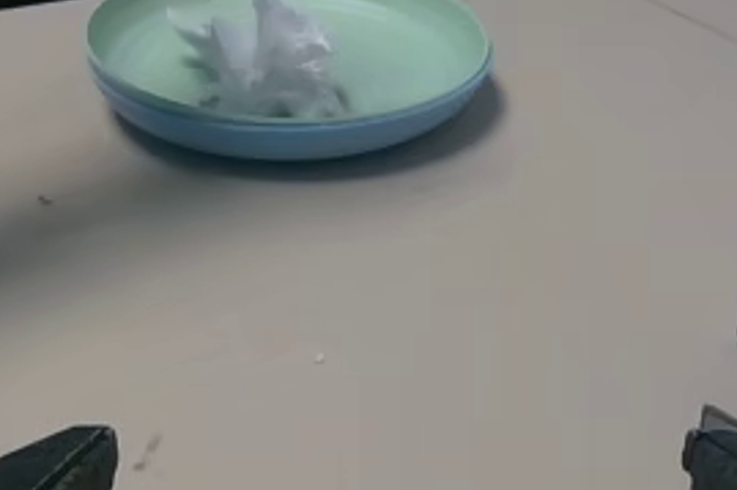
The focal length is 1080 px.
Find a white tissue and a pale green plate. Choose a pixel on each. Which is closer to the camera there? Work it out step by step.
White tissue: pixel (272, 67), depth ≈ 44.6 cm
Pale green plate: pixel (412, 47), depth ≈ 52.4 cm
Comparison: 44.6 < 52.4
Answer: white tissue
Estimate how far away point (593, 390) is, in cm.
32.9
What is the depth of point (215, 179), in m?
0.44
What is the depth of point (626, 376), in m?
0.34
